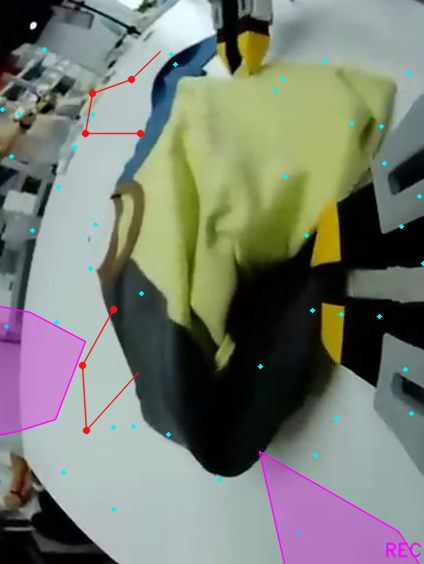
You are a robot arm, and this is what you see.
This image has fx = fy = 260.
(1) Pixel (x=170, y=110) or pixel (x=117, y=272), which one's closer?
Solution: pixel (x=117, y=272)
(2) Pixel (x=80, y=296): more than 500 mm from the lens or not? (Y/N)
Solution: N
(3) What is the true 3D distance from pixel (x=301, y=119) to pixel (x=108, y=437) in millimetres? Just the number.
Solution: 328
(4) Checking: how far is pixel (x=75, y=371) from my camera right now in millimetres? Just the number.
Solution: 311
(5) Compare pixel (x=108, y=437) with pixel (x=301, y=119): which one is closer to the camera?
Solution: pixel (x=301, y=119)
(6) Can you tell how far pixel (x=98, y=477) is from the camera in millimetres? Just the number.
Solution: 225
